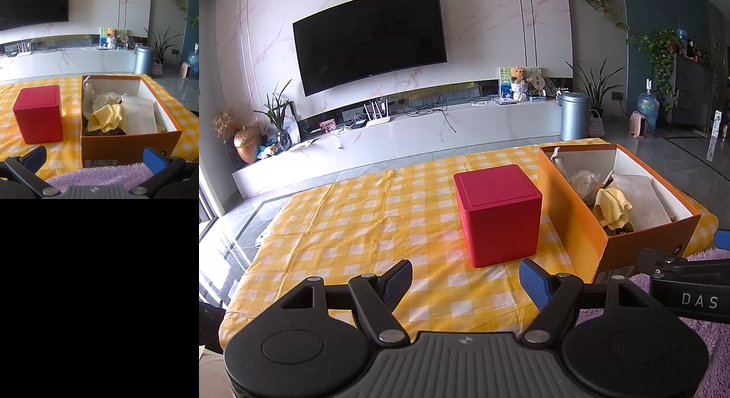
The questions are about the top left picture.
How far from the camera would you say the orange box at 130,147 is in centimetres? Leave out the unit. 28.6
How far from the camera would you say the purple fluffy cloth at 97,175 is in centimetres? Leave out the unit. 22.6
How far from the camera would you say the yellow cloth at 106,120 is in centimetres? Leave out the unit. 33.8
Would you mind estimating how wide the yellow cloth at 106,120 is in centimetres? Leave out the unit. 7.6
Estimate the true distance between the orange box at 130,147 and the purple fluffy cloth at 97,175. I need it in centimetres. Leave out the unit. 9.3
